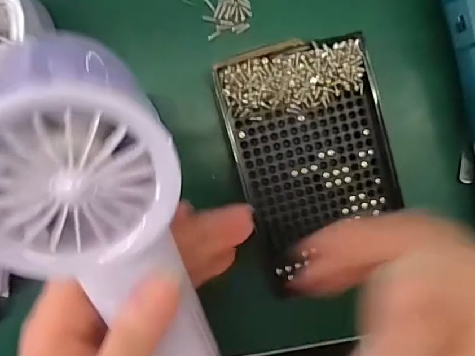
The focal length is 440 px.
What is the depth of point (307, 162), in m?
0.24
